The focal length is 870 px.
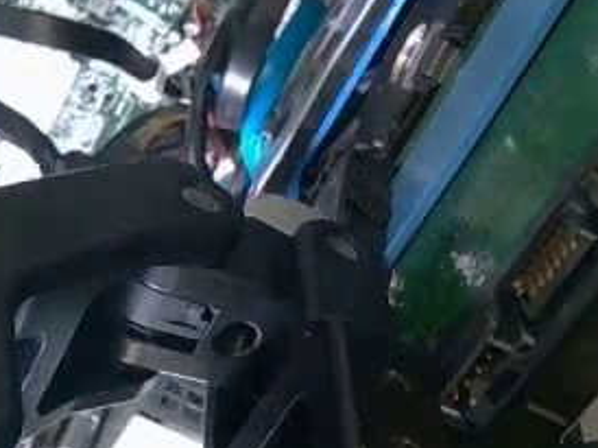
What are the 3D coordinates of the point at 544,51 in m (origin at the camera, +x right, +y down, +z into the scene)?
(0.034, -0.024, 0.118)

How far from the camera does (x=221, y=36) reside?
240 millimetres

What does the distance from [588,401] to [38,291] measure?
6.5cm

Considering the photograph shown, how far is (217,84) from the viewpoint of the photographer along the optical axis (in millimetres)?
235

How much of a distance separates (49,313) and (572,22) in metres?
0.075

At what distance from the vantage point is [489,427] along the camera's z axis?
4.20 inches

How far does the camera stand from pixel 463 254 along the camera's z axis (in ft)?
0.379

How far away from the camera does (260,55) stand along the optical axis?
22.4 centimetres

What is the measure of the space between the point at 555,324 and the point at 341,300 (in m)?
0.025

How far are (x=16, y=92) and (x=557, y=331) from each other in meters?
0.274

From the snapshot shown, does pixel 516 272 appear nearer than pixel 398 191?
Yes

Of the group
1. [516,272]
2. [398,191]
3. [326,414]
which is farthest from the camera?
[398,191]

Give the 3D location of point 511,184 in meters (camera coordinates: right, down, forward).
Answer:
(0.028, -0.005, 0.111)

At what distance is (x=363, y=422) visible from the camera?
0.081m

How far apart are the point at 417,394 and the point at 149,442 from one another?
0.151 m

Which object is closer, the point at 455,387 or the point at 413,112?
the point at 455,387

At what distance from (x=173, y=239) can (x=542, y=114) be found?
0.050 metres

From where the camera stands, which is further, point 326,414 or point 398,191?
point 398,191

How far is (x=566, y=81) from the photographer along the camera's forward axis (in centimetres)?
10.9

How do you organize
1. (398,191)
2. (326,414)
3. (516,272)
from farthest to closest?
(398,191) → (516,272) → (326,414)

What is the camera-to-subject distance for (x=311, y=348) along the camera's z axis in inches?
3.70

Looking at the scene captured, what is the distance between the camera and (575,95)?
4.14 inches

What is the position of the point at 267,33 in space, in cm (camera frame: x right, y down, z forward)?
(-0.8, -4.8, 22.3)
